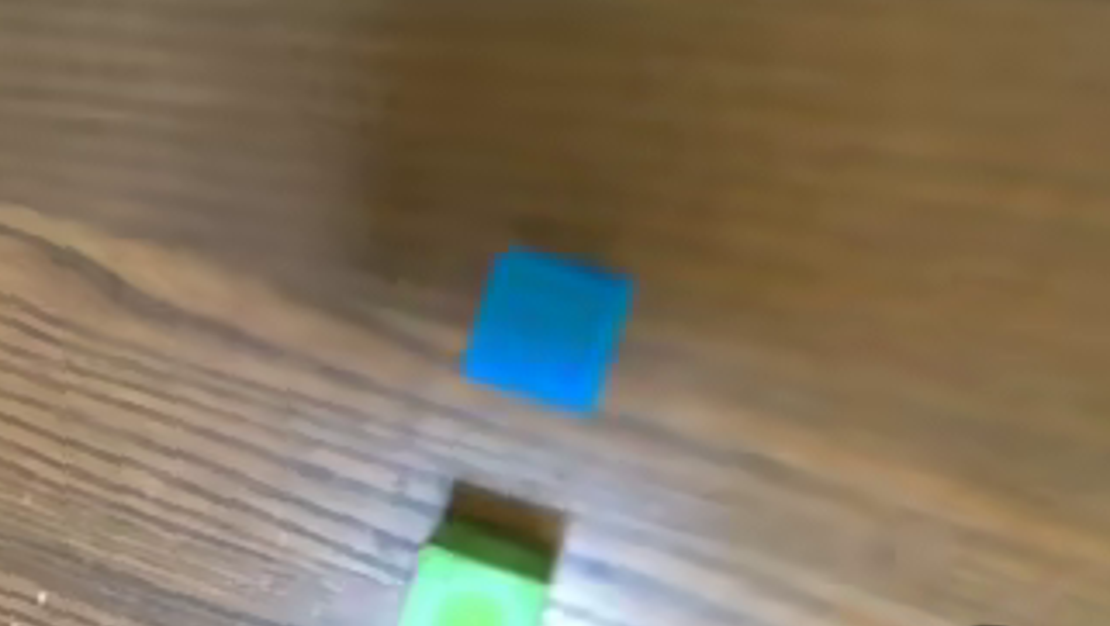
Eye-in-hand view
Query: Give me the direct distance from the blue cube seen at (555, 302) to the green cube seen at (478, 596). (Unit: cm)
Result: 6.0 centimetres
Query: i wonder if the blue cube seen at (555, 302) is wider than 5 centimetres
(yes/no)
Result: no
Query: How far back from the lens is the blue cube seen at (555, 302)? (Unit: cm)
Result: 21.9 centimetres
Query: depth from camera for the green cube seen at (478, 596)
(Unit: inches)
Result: 8.8 inches
